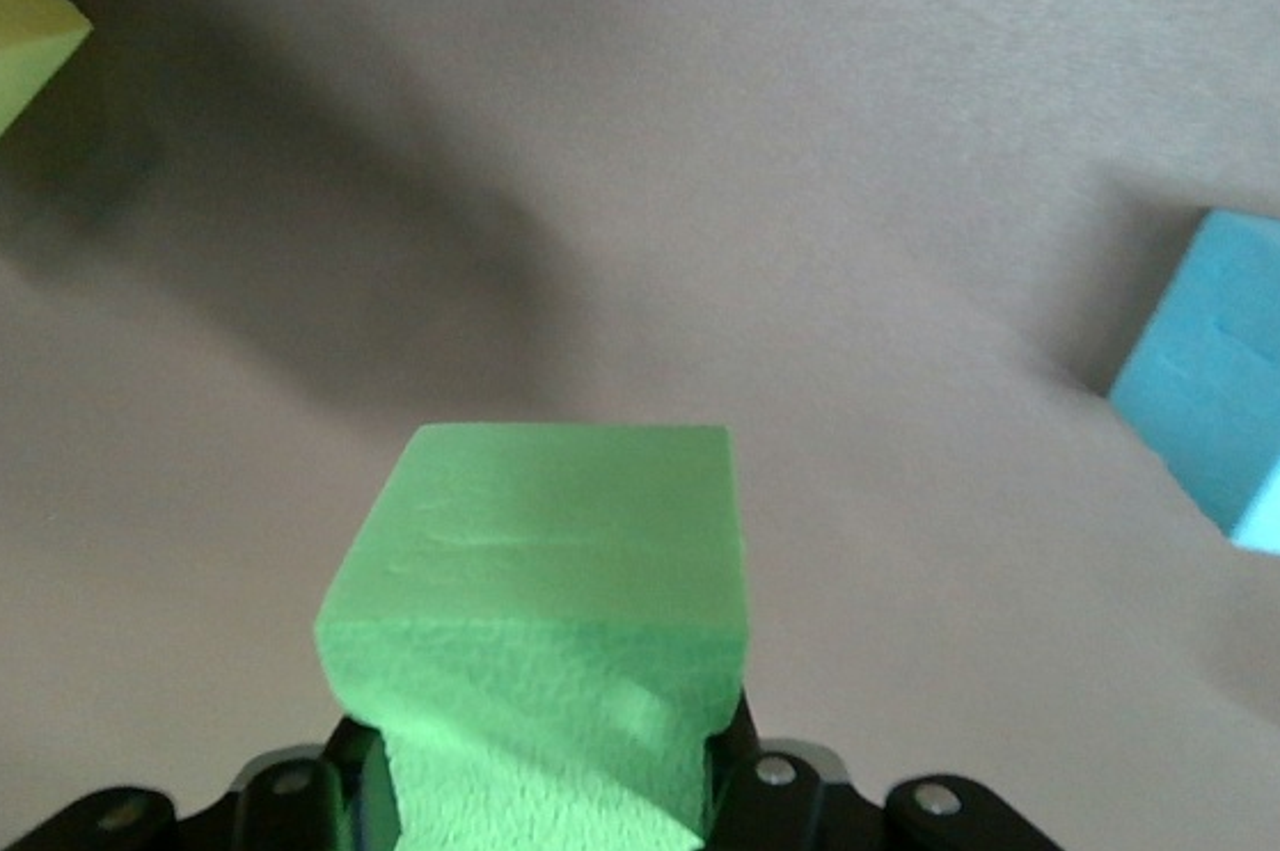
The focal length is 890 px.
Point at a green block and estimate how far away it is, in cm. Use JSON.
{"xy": [534, 611], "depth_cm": 11.9}
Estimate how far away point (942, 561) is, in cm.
27.5
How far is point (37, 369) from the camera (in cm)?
25.9
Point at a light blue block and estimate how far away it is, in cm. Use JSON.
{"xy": [1228, 385], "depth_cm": 20.6}
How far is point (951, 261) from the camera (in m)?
0.230
